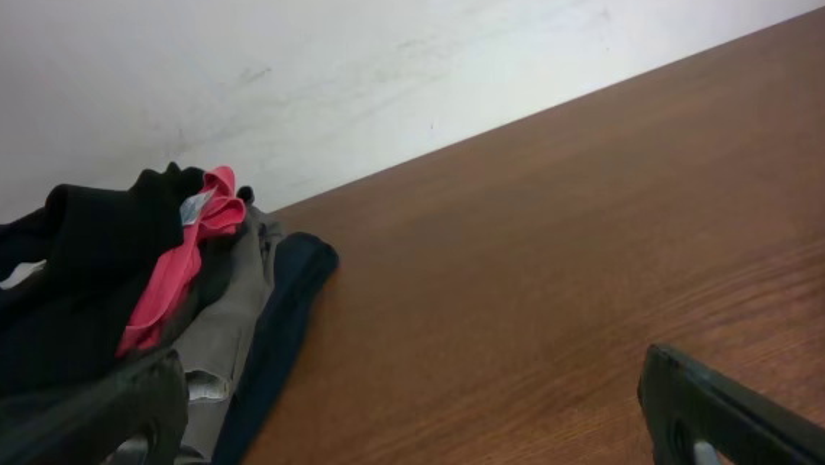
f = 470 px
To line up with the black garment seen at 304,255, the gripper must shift left.
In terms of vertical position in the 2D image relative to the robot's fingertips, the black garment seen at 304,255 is further up.
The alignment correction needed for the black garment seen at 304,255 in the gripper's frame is 10.3 centimetres left and 16.0 centimetres down.
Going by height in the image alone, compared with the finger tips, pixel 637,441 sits lower.
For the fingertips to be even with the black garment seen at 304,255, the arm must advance 29.8 centimetres.
